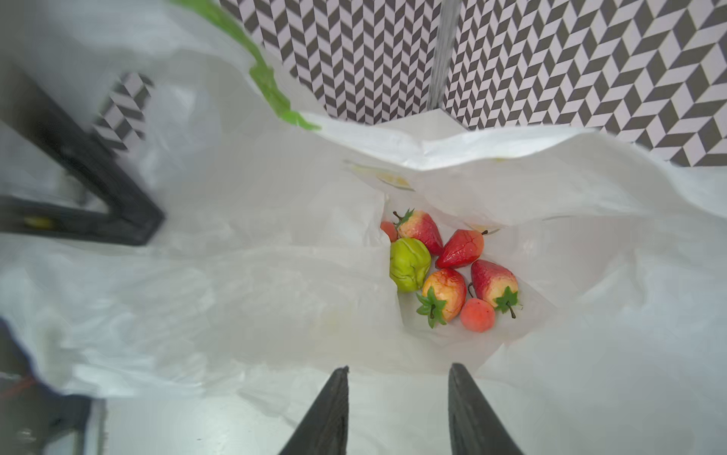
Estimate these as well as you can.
Question: Locate the yellow-green pear-like fruit and estimate the distance from the camera (cm).
Answer: 409,264, 32.4 cm

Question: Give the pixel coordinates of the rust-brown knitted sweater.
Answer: Rust-brown knitted sweater not visible.

